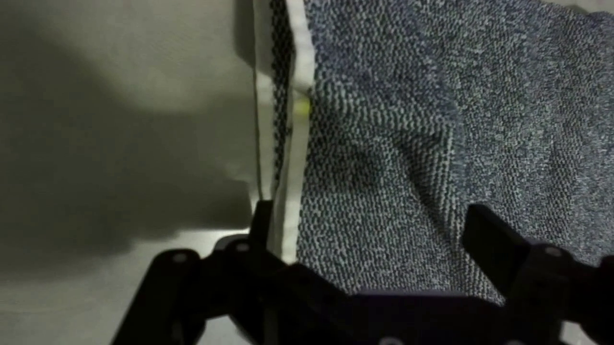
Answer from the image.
I need the depth offset of the surface at 451,201 relative to the surface at 337,156, please. [meters] Answer in a sentence.
The surface at 451,201 is more remote from the camera than the surface at 337,156 by 0.025 metres.

Say the depth of the surface at 74,104. [meters] Answer in a sentence.
The distance from the camera to the surface at 74,104 is 0.124 metres.

If you measured from the camera, would the surface at 158,298 or the surface at 29,142 be closer? Answer in a sentence.
From the camera's viewpoint, the closer of the surface at 158,298 and the surface at 29,142 is the surface at 158,298.

What's the depth to the surface at 287,228? [meters] Answer in a sentence.
In camera coordinates, the surface at 287,228 has a depth of 0.154 metres.

How far does the surface at 170,192 lie from the point of view of this shot? [meters] Answer in a sentence.
The z-distance from the camera to the surface at 170,192 is 0.146 metres.

Any idea how far the surface at 451,201 is from the surface at 29,142? [meters] Answer in a sentence.
The direct distance between the surface at 451,201 and the surface at 29,142 works out to 0.187 metres.

